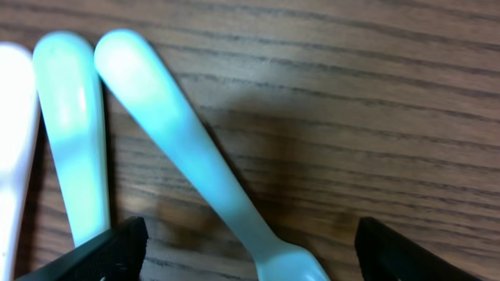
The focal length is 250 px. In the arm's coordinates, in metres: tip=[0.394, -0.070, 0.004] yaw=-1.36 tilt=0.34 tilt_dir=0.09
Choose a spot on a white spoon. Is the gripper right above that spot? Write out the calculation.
White spoon: at (134, 73)
Where the gripper would land: (246, 223)
Gap right in the image ≈ -0.042 m
Gap up in the image ≈ 0.059 m
Image right, in the arm's axes = (cos(yaw), sin(yaw)) = (cos(-1.36), sin(-1.36)) = (0.209, -0.978)
Image up, in the arm's axes = (-sin(yaw), cos(yaw)) = (0.978, 0.209)
Move = gap right × image right + gap up × image up = -0.042 × (0.209, -0.978) + 0.059 × (0.978, 0.209) = (0.049, 0.053) m
New position = tip + move = (0.394, -0.070) + (0.049, 0.053) = (0.443, -0.017) m
Distance to move = √(0.049² + 0.053²) = 0.072 m
Lined up (within 0.02 m)? 0.072 ≥ 0.02, so no
